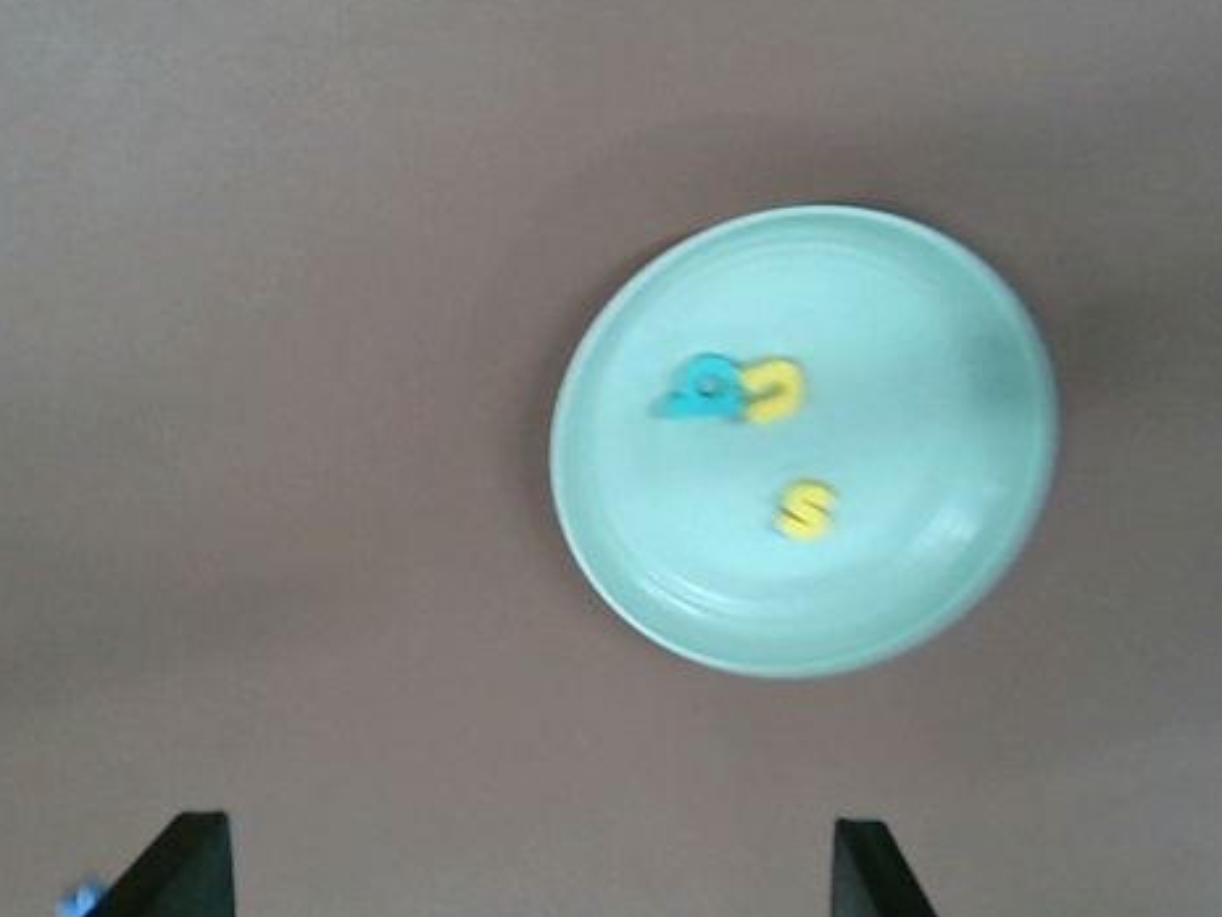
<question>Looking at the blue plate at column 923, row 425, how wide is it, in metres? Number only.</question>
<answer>0.201</answer>
